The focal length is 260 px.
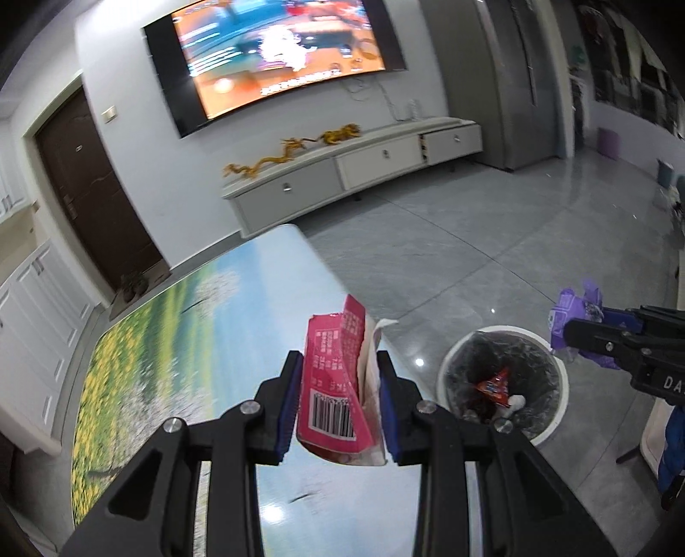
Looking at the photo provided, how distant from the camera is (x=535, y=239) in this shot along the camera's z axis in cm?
93.8

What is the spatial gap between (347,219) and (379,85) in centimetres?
101.9

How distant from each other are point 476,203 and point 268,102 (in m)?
1.342

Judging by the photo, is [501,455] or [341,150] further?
[341,150]

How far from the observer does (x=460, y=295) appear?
84.6cm

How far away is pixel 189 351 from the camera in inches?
12.65

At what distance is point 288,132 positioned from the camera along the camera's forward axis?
1.377m

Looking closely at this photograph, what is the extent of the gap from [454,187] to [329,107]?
0.955 metres

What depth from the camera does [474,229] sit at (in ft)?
3.626

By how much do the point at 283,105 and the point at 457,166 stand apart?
136.1cm

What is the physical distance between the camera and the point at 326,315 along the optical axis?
12.0 centimetres

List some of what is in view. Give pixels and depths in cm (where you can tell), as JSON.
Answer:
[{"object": "wall TV", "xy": [278, 56]}, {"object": "white TV cabinet", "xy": [364, 176], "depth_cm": 145.9}, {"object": "purple wrapper", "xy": [570, 309]}, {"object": "pink snack wrapper", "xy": [332, 386], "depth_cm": 9.7}, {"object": "white trash bin", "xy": [557, 386]}, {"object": "dark door", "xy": [94, 189]}]

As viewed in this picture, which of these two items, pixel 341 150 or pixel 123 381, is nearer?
pixel 123 381

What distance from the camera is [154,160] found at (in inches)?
44.69

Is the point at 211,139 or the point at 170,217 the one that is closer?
the point at 211,139

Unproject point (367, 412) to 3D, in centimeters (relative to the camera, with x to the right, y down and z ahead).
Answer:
(1.1, 4.9, 9.6)

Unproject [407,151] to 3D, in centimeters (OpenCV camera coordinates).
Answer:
(43.3, -86.0, 145.9)

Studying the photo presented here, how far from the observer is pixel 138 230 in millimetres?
1753
